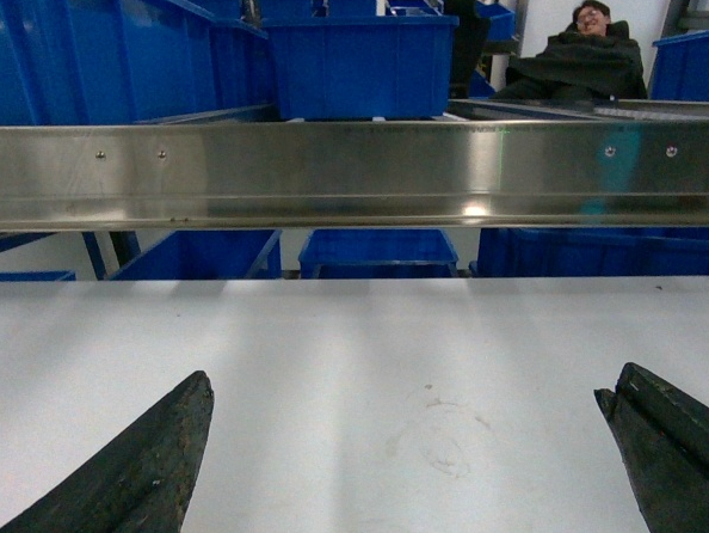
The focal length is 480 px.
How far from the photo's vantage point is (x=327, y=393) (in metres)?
0.390

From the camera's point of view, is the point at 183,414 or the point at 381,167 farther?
the point at 381,167

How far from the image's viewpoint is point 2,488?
323mm

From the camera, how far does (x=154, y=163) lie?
450 millimetres

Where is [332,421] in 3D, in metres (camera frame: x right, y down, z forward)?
(-0.017, 0.117, 0.363)

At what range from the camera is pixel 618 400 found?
93 millimetres

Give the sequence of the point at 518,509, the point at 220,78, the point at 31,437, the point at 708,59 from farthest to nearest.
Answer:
the point at 708,59
the point at 220,78
the point at 31,437
the point at 518,509

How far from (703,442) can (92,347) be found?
0.484 metres

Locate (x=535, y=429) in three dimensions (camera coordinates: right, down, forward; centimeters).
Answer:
(13.4, 12.1, 34.9)

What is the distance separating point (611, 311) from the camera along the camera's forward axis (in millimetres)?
483

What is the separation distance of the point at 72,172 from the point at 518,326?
44.2cm

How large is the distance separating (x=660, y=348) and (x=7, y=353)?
1.962ft

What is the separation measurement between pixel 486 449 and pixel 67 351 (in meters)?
0.377

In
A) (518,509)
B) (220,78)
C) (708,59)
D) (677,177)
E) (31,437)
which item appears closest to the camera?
(518,509)

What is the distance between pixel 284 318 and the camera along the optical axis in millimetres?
486

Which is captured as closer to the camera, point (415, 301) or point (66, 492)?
point (66, 492)

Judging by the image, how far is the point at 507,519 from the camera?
11.33 inches

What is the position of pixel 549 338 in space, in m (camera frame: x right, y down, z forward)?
(0.184, 0.068, 0.446)

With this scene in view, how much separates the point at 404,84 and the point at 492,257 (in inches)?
14.94

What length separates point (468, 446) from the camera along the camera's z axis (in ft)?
1.107

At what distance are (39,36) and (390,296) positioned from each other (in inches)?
15.64

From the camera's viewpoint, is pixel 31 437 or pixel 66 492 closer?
pixel 66 492

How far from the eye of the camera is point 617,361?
41.5cm
